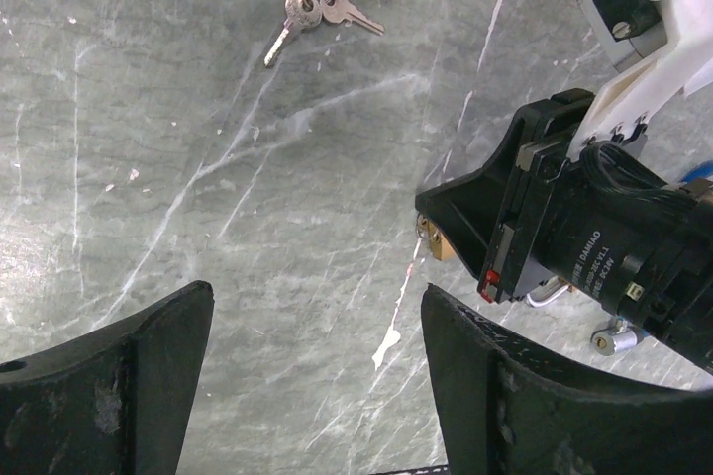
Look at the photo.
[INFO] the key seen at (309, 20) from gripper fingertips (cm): 16
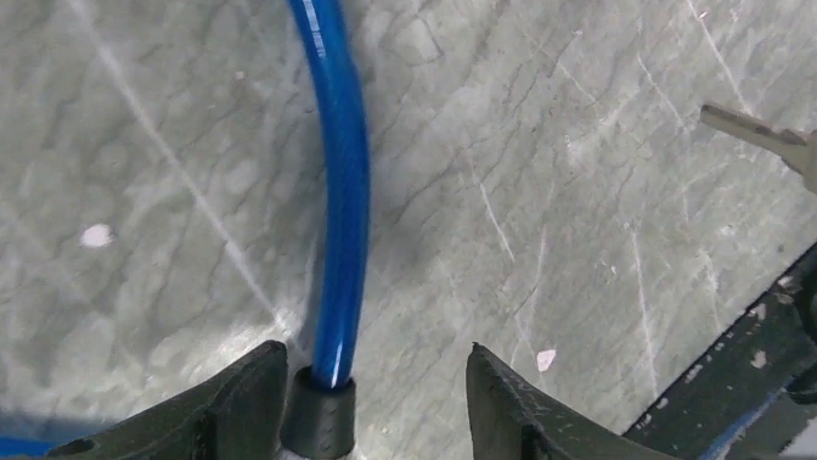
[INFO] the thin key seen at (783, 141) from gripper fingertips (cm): 11
